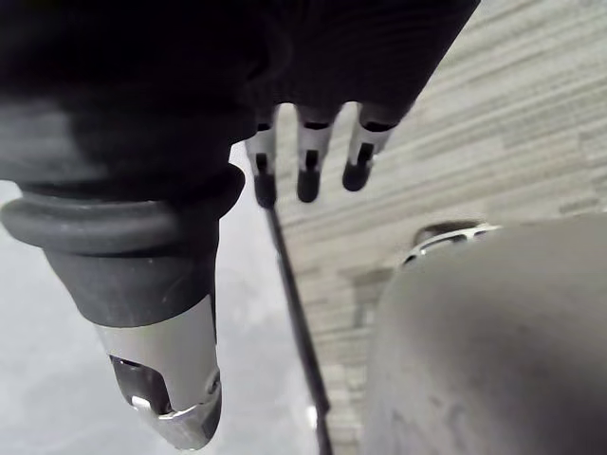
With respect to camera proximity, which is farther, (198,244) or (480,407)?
(480,407)

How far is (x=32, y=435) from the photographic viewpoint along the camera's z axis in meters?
0.21

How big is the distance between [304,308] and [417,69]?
1.982ft

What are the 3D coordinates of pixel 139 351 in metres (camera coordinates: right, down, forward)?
(-0.035, 0.026, 0.065)

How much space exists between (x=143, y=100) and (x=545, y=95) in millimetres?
647

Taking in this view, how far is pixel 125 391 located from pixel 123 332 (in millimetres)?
20

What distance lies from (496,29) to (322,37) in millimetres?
648

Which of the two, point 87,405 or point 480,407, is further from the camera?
point 87,405

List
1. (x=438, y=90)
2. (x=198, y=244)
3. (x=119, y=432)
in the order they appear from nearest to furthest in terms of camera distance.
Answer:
1. (x=198, y=244)
2. (x=119, y=432)
3. (x=438, y=90)

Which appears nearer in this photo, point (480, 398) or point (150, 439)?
point (480, 398)

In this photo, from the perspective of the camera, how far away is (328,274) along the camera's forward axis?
62.4 centimetres

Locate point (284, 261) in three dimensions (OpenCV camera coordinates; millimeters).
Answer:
(-26, 54, 647)

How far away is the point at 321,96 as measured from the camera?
0.285ft

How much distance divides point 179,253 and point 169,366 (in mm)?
30

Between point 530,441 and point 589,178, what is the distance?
0.52m

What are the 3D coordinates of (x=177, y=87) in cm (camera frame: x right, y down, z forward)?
(-2.0, -2.5, 4.7)

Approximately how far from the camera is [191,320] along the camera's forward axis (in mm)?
68

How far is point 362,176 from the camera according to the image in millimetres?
164

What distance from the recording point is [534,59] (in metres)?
0.47

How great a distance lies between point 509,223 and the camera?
1.588 ft

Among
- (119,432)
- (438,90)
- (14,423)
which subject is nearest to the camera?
(14,423)

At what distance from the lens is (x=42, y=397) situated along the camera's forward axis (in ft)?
0.72

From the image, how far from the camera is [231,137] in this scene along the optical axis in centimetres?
6.2
